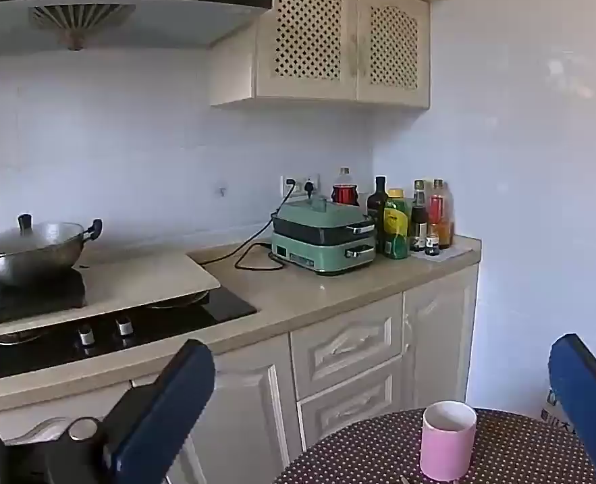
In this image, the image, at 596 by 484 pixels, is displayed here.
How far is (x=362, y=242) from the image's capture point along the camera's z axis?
1.24 meters

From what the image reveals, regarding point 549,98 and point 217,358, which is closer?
point 217,358

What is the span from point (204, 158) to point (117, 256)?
0.44 metres

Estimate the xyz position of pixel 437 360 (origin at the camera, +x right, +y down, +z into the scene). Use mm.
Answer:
(482, 427, 1381)

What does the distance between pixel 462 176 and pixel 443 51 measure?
487 millimetres

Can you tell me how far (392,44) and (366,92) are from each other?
0.741 feet

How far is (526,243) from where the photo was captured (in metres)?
1.23

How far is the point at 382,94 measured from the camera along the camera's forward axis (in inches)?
53.06

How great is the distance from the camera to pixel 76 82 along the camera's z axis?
3.573ft

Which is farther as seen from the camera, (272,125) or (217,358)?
(272,125)

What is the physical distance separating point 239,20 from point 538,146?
98.1 centimetres

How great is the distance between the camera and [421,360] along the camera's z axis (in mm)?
1329

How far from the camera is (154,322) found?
3.136 ft

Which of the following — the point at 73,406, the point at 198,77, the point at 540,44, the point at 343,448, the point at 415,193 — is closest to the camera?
the point at 343,448

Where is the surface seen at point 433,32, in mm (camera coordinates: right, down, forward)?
(495, -814, 1396)

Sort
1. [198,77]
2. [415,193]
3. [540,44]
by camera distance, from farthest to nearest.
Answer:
1. [415,193]
2. [198,77]
3. [540,44]

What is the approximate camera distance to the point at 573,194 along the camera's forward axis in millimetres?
1066

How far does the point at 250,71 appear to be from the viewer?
107.6cm

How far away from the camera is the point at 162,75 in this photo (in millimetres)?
1238

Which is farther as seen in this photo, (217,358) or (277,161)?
(277,161)

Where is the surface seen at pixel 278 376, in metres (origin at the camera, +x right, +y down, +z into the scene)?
(-0.057, 0.332, 1.000)

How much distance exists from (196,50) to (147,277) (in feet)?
2.48

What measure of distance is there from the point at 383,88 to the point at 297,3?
431 mm
